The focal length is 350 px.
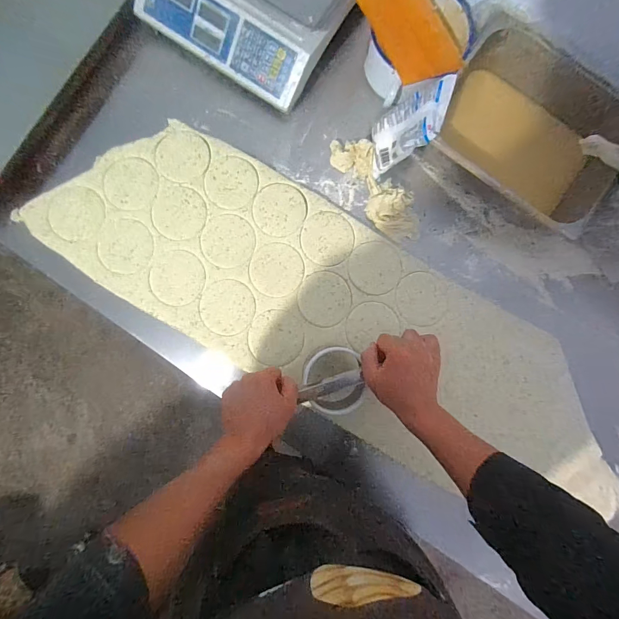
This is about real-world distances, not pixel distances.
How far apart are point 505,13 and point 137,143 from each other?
26.60 inches

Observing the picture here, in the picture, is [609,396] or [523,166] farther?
[523,166]

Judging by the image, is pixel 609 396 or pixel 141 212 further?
pixel 609 396

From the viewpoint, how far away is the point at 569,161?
0.721 m

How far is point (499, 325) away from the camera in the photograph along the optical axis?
660 mm

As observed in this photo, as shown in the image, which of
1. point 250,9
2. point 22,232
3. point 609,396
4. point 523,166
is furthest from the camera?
point 523,166

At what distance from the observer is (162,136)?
0.623 metres

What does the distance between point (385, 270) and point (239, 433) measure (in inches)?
14.63

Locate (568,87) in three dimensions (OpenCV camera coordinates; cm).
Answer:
(47.4, -40.8, 62.3)

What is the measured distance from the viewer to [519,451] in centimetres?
63.6

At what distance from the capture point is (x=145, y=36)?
2.024ft

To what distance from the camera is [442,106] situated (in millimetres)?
542

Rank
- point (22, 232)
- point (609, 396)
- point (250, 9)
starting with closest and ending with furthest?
point (250, 9)
point (22, 232)
point (609, 396)

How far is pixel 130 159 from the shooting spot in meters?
0.621

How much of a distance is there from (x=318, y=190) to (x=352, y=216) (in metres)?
0.081

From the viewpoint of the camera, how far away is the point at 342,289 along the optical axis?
0.634 meters

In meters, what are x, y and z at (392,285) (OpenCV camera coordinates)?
(0.152, -0.046, 0.644)

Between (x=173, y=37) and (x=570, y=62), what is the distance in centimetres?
70.0

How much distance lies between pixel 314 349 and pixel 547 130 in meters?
0.659

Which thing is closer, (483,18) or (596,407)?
(483,18)

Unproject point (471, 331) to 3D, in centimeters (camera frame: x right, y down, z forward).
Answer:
(30.0, 4.0, 65.3)

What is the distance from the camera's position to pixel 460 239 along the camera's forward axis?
2.186 ft

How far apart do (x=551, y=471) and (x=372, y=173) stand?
2.036 ft
